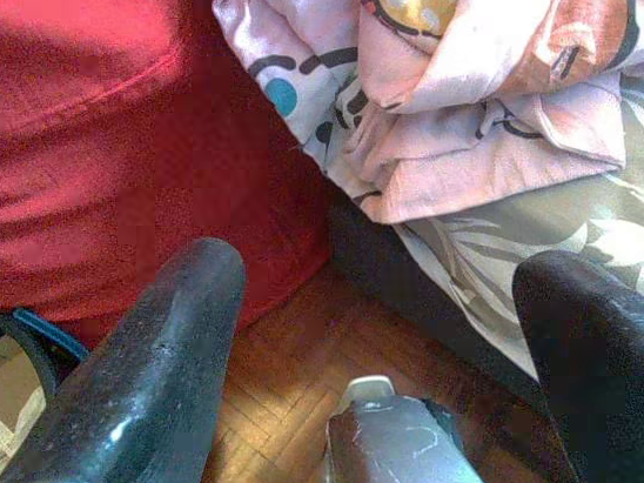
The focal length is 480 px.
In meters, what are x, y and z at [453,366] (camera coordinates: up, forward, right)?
(-0.176, 0.659, 0.185)

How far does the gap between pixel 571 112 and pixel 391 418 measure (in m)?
0.22

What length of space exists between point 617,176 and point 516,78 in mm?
110

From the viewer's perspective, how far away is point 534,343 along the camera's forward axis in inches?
3.68

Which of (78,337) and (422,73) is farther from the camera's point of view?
(78,337)

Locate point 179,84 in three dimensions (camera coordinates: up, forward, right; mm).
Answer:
(118, 358, -106)

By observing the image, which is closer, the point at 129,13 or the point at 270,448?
the point at 129,13

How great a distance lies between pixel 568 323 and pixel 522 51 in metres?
0.22

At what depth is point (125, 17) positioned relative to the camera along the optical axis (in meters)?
0.29

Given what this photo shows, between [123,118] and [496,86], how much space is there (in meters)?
0.25

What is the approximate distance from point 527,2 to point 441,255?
0.788 ft

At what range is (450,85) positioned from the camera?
0.859ft

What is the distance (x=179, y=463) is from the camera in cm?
6.7

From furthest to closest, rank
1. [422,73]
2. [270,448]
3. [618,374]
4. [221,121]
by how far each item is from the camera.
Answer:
1. [270,448]
2. [221,121]
3. [422,73]
4. [618,374]

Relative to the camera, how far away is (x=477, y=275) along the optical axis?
41.0 cm

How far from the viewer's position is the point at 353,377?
2.172 ft

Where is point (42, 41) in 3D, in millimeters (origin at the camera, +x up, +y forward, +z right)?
(106, 257, -148)

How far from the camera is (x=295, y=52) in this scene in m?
0.33

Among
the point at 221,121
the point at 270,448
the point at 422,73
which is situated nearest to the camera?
the point at 422,73

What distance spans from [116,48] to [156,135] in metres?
0.08

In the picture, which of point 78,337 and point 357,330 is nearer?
point 78,337

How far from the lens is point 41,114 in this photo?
29.1cm

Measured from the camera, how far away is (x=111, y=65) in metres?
0.30
